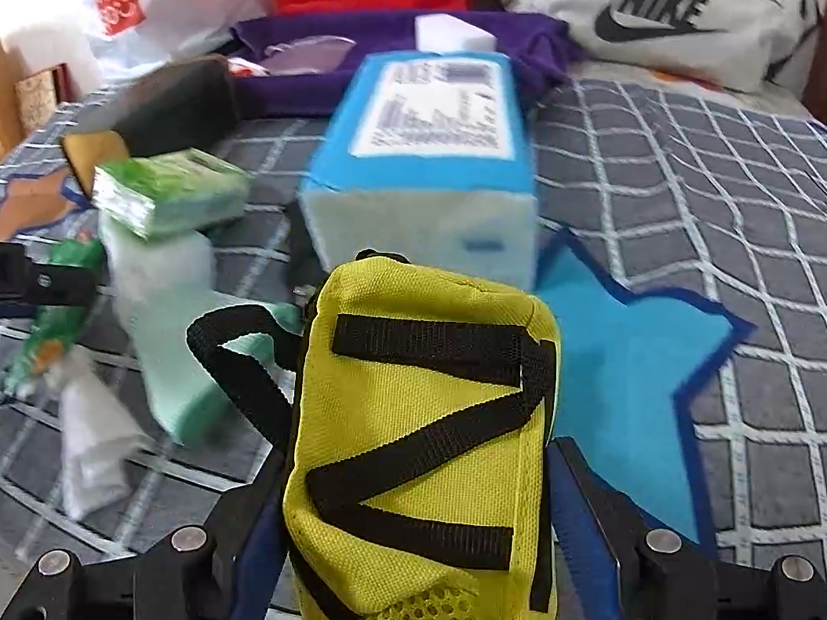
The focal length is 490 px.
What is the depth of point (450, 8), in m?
0.434
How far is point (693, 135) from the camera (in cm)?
31.1
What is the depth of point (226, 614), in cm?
6.1
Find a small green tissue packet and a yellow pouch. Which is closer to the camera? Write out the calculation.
Small green tissue packet: pixel (174, 192), depth ≈ 20.3 cm
Yellow pouch: pixel (414, 508), depth ≈ 9.7 cm
Comparison: 9.7 < 20.3
Closer to the camera: yellow pouch
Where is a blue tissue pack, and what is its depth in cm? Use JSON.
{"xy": [423, 164], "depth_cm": 17.6}
